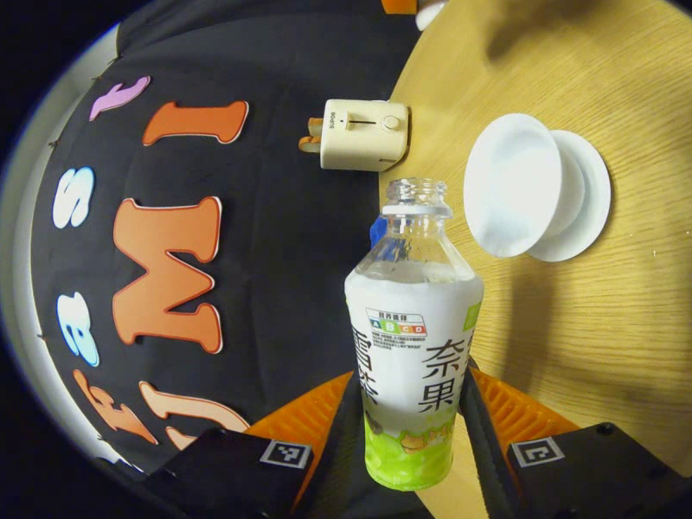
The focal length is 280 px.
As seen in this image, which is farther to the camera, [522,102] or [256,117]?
[256,117]

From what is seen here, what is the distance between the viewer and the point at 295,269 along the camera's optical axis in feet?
2.057

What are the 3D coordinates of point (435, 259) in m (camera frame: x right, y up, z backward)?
(0.034, 0.000, -0.100)

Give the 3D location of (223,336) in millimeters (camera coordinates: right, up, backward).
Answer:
(-292, -195, -577)

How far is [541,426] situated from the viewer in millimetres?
65

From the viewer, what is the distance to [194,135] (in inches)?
23.12

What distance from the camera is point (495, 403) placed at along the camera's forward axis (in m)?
0.091

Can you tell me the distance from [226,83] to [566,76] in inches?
33.51

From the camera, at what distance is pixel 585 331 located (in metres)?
0.121

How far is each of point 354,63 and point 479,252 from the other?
0.780 metres

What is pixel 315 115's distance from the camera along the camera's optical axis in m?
0.669

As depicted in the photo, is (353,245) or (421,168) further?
(353,245)

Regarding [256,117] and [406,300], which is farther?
[256,117]

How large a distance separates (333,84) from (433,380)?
87.5cm

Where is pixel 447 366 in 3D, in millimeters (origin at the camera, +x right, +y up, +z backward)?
(38, -49, -97)

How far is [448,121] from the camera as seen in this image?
31.7cm

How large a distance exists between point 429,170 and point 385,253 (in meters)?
0.345

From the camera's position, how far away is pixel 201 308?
56.9 centimetres

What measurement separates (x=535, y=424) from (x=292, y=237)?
24.04 inches

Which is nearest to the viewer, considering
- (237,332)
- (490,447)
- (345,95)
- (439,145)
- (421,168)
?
(490,447)

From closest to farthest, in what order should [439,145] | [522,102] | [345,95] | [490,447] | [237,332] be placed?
[490,447], [522,102], [439,145], [237,332], [345,95]

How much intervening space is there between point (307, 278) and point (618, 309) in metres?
0.586

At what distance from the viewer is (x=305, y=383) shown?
60.3 centimetres
